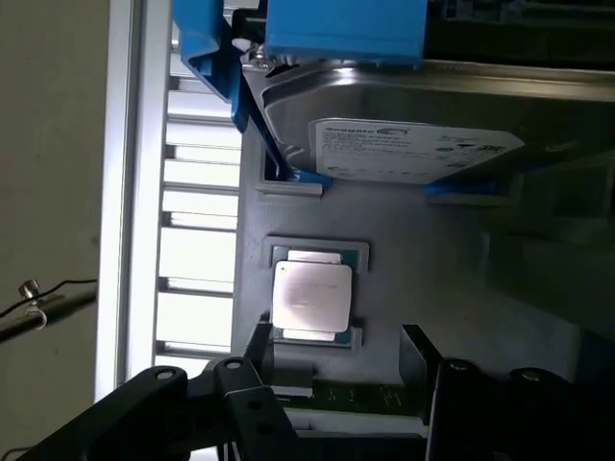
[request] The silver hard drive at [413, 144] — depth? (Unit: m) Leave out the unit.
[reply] 0.11
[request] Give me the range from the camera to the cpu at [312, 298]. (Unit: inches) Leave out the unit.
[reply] 8
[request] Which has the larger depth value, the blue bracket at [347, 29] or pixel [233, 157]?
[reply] pixel [233, 157]
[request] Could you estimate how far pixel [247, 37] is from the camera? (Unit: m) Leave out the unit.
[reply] 0.06
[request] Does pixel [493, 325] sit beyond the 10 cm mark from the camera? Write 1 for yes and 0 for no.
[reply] 1
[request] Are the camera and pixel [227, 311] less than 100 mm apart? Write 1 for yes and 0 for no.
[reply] 0
